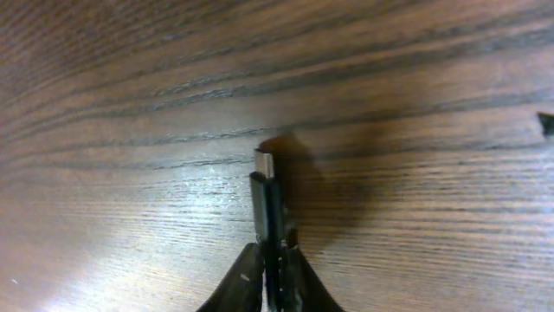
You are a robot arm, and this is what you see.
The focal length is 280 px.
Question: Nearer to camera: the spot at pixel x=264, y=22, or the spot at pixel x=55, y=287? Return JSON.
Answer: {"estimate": "spot at pixel x=264, y=22"}

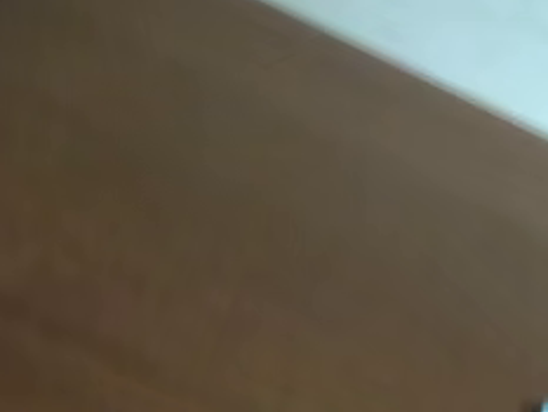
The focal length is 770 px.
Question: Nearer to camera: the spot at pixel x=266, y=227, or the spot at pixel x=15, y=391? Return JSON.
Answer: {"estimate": "spot at pixel x=15, y=391"}

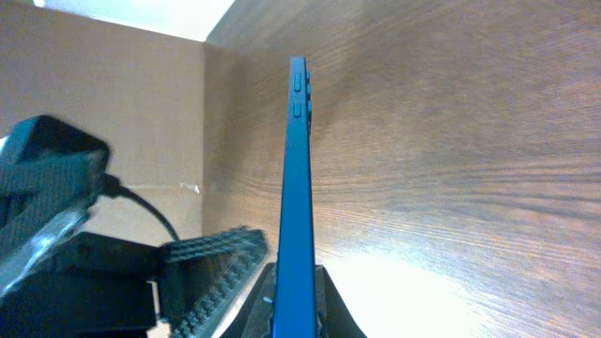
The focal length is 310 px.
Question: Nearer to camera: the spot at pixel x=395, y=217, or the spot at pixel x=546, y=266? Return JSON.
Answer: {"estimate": "spot at pixel x=546, y=266"}

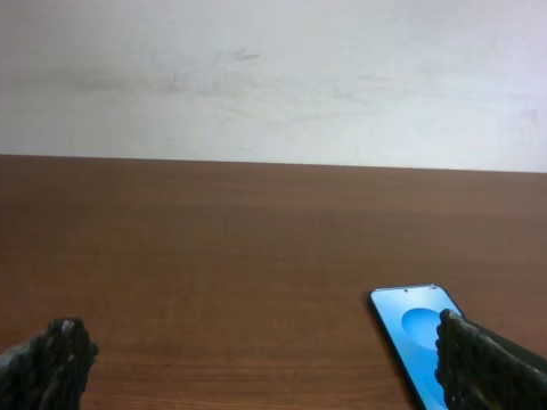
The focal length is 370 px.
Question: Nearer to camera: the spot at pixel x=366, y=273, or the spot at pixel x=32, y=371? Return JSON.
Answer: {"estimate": "spot at pixel x=32, y=371"}

